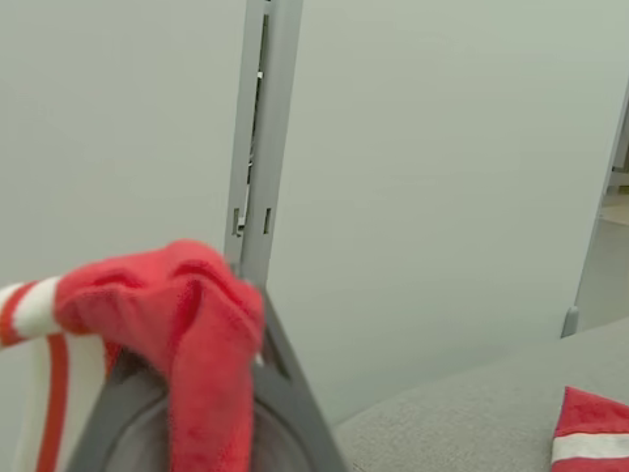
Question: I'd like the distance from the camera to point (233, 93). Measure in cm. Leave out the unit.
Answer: 75.5

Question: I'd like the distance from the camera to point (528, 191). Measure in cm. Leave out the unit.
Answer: 129.6

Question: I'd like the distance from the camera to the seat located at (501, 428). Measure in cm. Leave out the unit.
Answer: 64.3

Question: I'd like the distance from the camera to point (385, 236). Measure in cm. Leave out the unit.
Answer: 102.7

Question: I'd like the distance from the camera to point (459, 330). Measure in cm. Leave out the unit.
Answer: 126.2

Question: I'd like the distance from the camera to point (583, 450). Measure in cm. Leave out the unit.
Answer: 55.6

